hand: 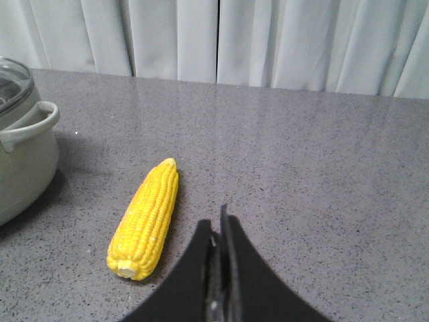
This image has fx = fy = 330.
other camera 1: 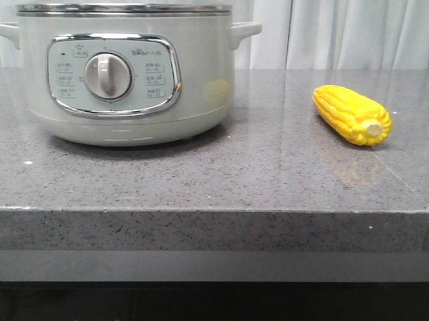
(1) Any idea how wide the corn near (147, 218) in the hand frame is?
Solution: 49 millimetres
